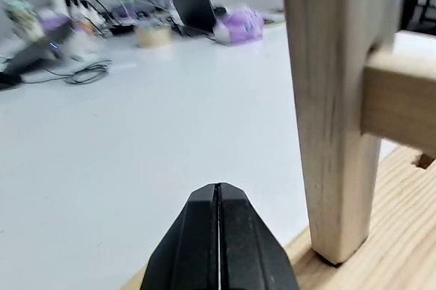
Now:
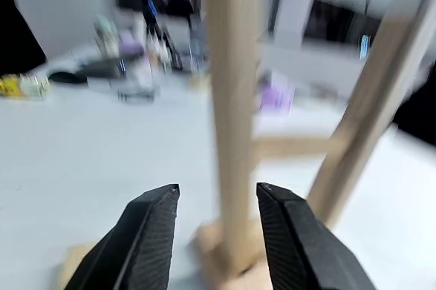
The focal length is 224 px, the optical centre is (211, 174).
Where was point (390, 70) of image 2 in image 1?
out of view
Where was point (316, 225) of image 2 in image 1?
on the gripper
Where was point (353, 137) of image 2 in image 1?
moved
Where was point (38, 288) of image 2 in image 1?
out of view
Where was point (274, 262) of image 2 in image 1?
on the gripper
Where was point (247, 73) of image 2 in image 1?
moved
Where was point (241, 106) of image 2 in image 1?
moved
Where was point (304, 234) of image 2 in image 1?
on the gripper
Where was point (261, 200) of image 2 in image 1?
on the gripper
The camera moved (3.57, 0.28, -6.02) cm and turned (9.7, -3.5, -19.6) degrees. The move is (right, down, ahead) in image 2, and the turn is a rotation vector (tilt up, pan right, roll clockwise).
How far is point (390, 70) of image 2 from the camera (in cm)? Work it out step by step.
Same point in image 1: out of view, so can't triangulate
Estimated depth ~ 12.5 cm
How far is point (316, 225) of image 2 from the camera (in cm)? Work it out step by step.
Same point in image 1: it moves with the camera, so can't triangulate
Estimated depth ~ 6.5 cm
